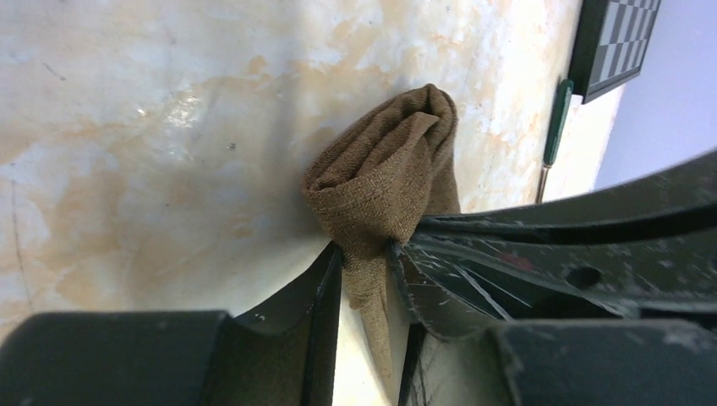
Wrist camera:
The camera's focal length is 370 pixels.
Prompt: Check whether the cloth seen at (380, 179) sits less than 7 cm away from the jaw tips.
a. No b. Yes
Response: b.

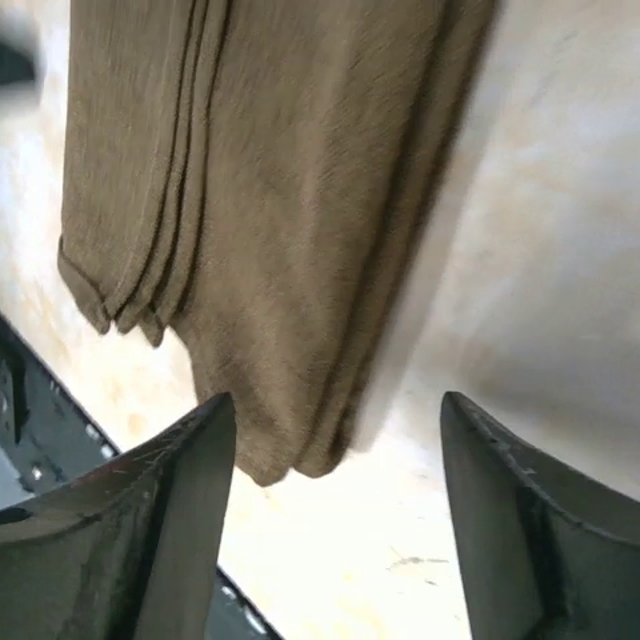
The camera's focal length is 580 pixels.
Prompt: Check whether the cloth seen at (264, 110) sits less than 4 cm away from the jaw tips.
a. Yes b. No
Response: b.

